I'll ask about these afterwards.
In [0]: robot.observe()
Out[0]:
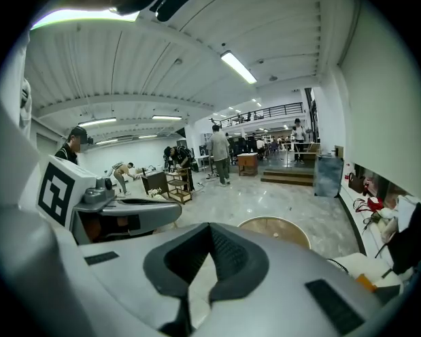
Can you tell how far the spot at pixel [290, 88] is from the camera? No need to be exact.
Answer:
2.0 m
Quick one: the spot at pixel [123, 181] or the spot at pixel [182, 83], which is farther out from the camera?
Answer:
the spot at pixel [123, 181]
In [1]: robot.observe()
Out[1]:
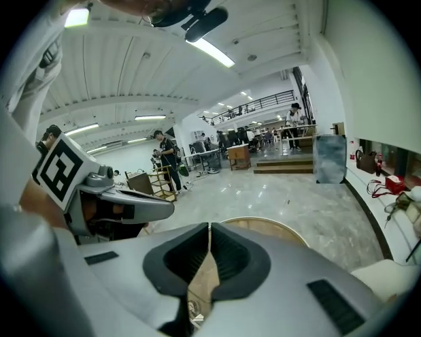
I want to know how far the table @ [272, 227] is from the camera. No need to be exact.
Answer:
0.5 m
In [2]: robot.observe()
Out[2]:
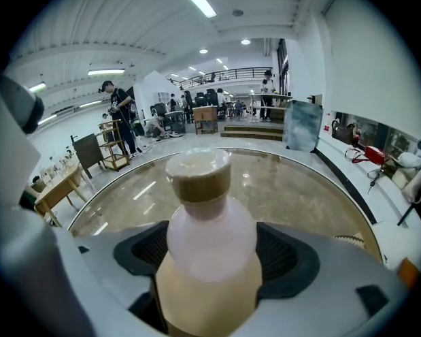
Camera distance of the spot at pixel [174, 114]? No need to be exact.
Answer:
3.0 m
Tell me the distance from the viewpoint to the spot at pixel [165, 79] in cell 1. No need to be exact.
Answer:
1.9 m
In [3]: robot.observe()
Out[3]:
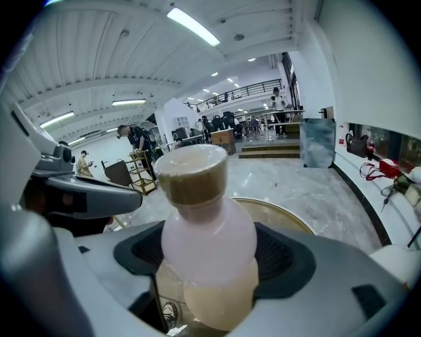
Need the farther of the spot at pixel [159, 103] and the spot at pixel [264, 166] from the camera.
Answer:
the spot at pixel [159, 103]
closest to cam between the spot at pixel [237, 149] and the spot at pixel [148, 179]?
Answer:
the spot at pixel [148, 179]
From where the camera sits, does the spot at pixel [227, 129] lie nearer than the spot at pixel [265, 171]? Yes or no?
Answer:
no
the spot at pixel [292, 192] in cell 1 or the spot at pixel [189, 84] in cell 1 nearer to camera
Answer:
the spot at pixel [292, 192] in cell 1
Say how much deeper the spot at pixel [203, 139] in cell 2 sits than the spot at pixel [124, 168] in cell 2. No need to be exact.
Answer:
0.9 m
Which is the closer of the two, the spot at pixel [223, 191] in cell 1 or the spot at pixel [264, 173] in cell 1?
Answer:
the spot at pixel [223, 191] in cell 1
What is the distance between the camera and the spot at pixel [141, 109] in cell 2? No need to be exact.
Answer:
3.5 m
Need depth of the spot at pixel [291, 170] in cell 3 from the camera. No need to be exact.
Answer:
1.4 m
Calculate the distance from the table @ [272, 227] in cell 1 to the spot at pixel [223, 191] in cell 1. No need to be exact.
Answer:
1.5 m
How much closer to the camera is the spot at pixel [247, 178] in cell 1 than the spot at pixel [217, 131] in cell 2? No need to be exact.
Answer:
0.6 m
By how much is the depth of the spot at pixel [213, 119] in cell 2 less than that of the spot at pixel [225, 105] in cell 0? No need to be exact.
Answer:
1.0 m
